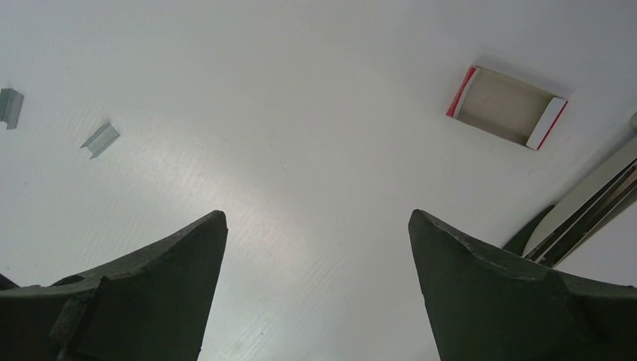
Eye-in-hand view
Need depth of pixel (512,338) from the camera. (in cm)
7.1 cm.
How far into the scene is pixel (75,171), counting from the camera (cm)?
29.6 cm.
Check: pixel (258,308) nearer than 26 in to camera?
Yes.
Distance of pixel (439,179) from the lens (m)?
0.251 m.
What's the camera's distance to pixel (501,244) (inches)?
10.2 in.
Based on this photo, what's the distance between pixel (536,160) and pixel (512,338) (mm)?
210 mm.
